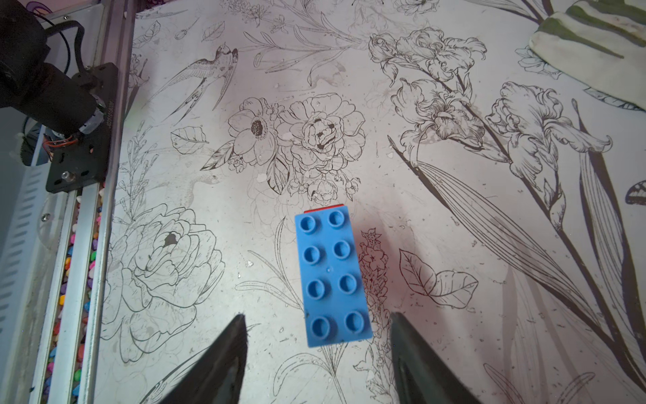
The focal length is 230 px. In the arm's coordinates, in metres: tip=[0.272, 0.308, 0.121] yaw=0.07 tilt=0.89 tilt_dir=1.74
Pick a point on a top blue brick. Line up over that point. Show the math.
Top blue brick: pixel (337, 318)
Going straight down, the gripper lands at: (322, 325)
Offset right in the image ≈ 0.007 m
Offset up in the image ≈ 0.003 m
Image right, in the arm's axes = (cos(yaw), sin(yaw)) = (cos(0.07), sin(0.07)) = (0.998, 0.070)
Image up, in the arm's axes = (-sin(yaw), cos(yaw)) = (-0.070, 0.998)
Move = offset right · image right + offset up · image up = 0.007 · (0.998, 0.070) + 0.003 · (-0.070, 0.998) = (0.007, 0.003) m
Target = tip + move = (0.272, 0.308) + (0.007, 0.003) = (0.279, 0.311) m
Length of the move = √(0.007² + 0.003²) = 0.008 m
Lined up already (within 0.02 m)? 0.008 < 0.02, so yes
